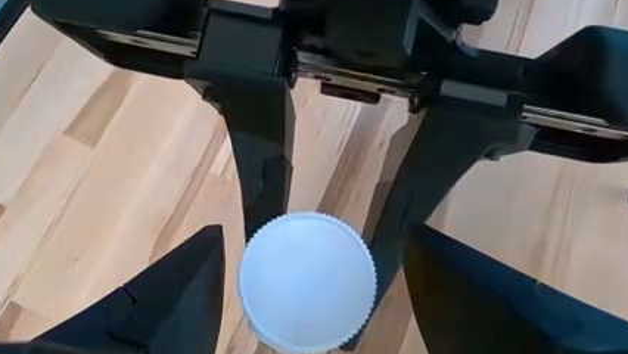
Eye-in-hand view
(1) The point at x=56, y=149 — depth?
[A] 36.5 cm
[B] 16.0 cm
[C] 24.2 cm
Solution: A
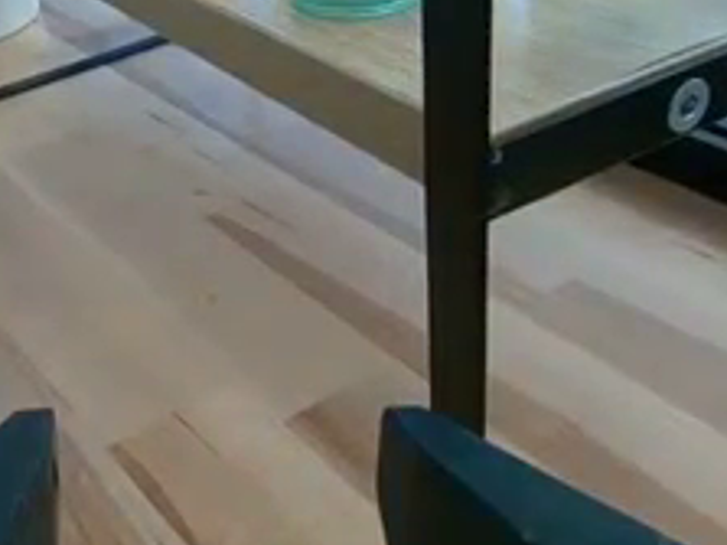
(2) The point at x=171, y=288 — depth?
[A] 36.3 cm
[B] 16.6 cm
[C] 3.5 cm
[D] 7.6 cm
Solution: A
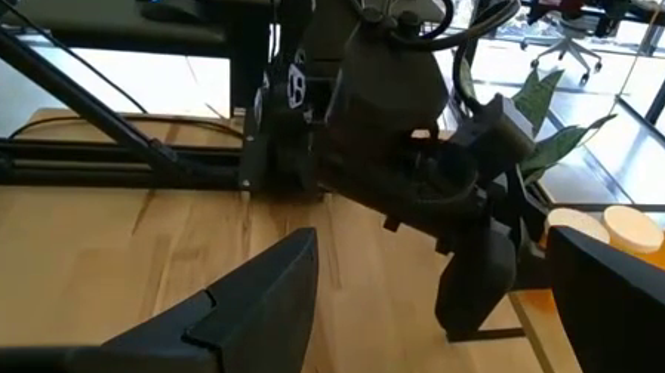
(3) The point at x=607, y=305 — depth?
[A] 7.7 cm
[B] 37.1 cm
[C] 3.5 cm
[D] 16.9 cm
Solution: A
